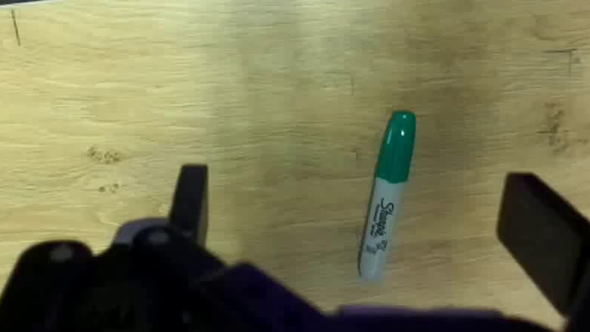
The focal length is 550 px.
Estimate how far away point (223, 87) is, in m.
0.405
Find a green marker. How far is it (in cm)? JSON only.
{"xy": [394, 161], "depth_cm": 39.9}
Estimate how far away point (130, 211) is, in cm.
44.0
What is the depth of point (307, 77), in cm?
40.0
